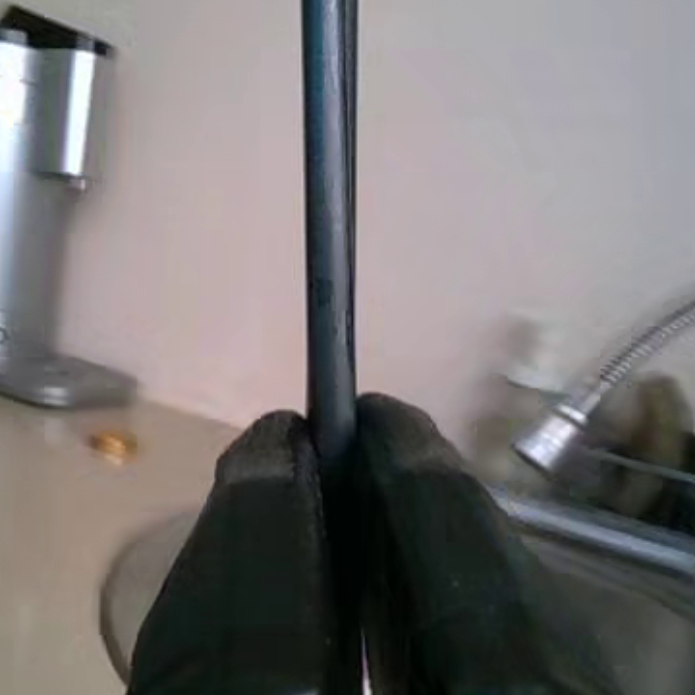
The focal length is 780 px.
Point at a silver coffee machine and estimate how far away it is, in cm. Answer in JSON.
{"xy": [20, 215], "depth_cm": 83.8}
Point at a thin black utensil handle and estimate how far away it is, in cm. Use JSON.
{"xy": [323, 155], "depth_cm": 9.0}
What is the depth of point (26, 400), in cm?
81.0
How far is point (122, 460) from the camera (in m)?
0.675
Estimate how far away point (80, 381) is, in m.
0.838
